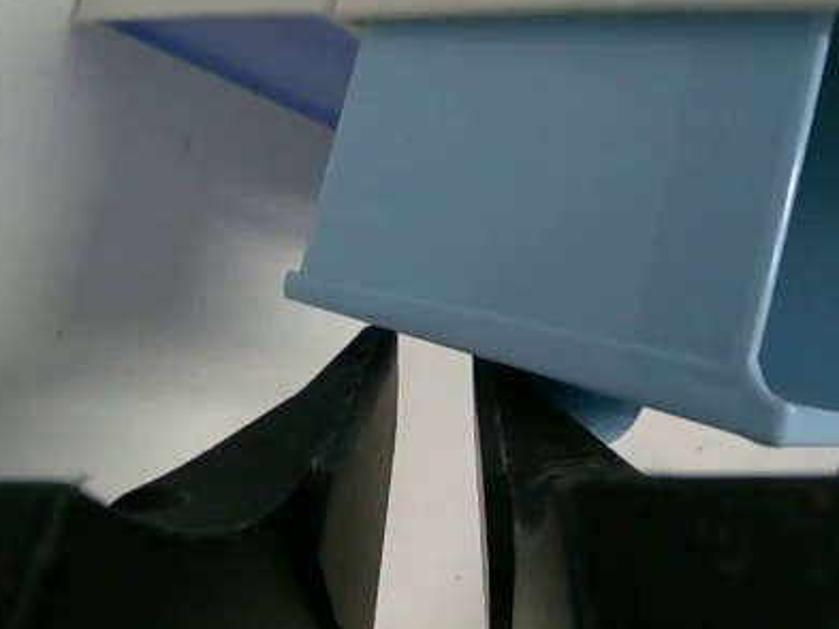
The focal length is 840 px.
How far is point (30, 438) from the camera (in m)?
0.18
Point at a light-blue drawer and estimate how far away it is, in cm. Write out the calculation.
Pixel: (609, 212)
Endpoints: (591, 388), (630, 15)
Apparent span = √((630 − 591)² + (388 − 15)²) = 375 px
True span ≈ 4.7 cm
Distance = focal length × true span / apparent span = 840 × 4.7 / 375 = 10.5 cm
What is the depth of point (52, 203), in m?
0.18
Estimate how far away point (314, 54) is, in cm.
15.9
